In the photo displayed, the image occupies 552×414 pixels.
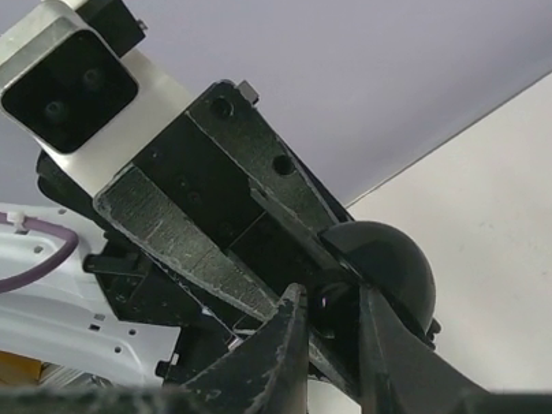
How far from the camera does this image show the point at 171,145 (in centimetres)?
21.5

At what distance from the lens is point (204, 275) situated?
7.49 inches

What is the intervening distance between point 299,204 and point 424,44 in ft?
1.900

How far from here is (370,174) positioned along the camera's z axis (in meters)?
0.788

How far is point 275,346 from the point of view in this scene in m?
0.098

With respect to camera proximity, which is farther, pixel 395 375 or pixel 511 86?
pixel 511 86

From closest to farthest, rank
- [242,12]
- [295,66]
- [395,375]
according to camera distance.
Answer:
[395,375], [242,12], [295,66]

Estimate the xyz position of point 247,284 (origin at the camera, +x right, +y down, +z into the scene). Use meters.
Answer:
(-0.009, 0.027, 0.184)

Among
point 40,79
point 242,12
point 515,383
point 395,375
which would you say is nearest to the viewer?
point 395,375

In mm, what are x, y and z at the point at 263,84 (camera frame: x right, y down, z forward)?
(-14, -155, 688)

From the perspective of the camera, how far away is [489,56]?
0.721 metres

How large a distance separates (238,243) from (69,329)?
0.897 ft

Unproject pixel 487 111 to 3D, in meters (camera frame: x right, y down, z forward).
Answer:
(0.285, -0.130, 0.696)

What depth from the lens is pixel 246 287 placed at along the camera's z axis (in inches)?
7.23

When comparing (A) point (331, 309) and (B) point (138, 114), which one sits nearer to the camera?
(A) point (331, 309)

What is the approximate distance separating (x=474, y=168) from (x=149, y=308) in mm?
429

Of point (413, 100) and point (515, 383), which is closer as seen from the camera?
point (515, 383)

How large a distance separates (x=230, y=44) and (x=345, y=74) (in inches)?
5.98

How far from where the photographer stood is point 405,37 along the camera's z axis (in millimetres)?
687

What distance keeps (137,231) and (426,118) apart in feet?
2.077

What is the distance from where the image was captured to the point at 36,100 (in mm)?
197

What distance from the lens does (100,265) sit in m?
0.343

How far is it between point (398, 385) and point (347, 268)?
0.082 m
